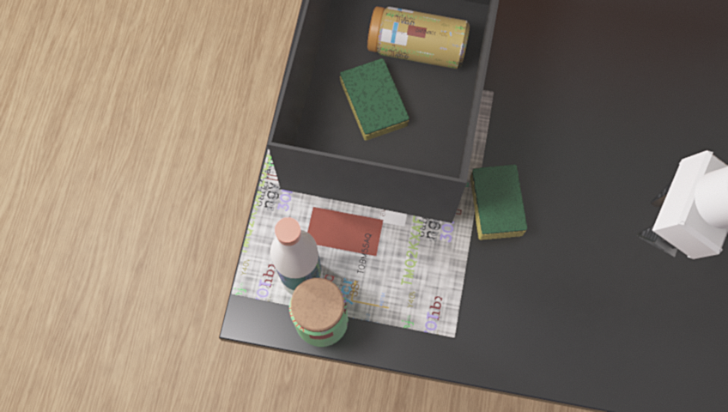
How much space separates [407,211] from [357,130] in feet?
0.504

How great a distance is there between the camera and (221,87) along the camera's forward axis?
2204mm

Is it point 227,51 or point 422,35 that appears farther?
point 227,51

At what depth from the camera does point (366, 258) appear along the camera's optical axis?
1153mm

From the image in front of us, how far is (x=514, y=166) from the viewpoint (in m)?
1.164

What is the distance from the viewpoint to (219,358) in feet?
6.448

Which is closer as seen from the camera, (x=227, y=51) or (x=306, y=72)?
(x=306, y=72)

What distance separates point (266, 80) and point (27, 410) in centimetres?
104.4

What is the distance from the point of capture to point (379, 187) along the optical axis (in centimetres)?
109.1

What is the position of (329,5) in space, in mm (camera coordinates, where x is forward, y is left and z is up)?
(1279, 56, 322)

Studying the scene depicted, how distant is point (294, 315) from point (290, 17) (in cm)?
144.4

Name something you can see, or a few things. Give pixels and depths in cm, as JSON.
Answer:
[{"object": "sponge", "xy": [374, 99], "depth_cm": 120.1}]

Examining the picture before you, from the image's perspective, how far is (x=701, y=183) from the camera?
2.617ft

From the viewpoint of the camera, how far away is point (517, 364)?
1.106m

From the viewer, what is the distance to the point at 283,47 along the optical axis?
2245mm

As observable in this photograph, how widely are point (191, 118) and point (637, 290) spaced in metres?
1.395

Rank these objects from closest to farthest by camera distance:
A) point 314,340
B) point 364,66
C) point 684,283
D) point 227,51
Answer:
point 314,340 → point 684,283 → point 364,66 → point 227,51

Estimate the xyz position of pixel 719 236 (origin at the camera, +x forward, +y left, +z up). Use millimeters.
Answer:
(805, -360, -31)
